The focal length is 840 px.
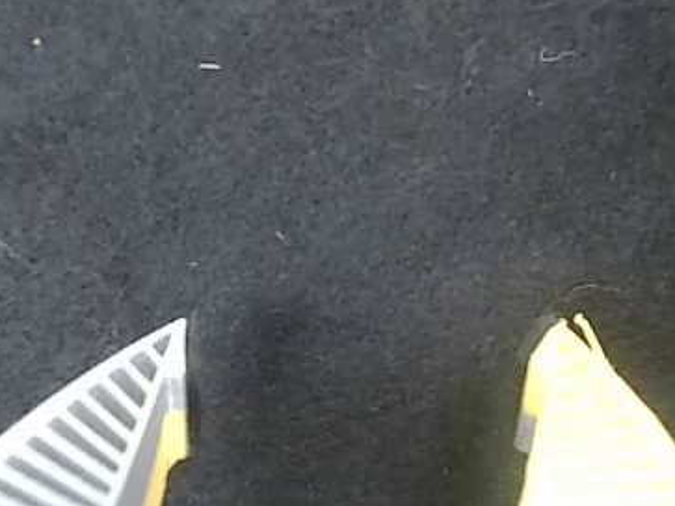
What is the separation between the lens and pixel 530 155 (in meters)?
0.146

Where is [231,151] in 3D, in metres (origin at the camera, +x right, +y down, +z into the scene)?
(-0.017, -0.017, 0.139)

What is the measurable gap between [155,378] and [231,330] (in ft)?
0.104

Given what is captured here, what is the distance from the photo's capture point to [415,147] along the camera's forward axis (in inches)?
5.61

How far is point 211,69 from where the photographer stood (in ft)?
0.446

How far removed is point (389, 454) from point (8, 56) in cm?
9.3

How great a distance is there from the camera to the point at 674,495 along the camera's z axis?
0.097 metres

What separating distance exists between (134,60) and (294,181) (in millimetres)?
33

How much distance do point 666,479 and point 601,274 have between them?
0.056 m

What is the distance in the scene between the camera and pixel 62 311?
0.139m

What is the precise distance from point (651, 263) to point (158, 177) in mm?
85

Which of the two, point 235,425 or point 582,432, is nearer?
point 582,432

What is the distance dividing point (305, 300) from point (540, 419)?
0.151 ft

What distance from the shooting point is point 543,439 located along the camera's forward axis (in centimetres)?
10.8

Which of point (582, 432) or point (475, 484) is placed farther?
point (475, 484)

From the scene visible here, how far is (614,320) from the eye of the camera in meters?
0.152

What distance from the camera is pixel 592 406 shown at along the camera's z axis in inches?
4.48

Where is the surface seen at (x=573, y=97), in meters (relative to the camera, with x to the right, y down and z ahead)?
(0.039, -0.026, 0.145)

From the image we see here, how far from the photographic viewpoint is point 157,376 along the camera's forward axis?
11.3 centimetres

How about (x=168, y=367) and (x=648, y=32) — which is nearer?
(x=168, y=367)

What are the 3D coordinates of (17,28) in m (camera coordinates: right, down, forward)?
(-0.051, -0.036, 0.131)
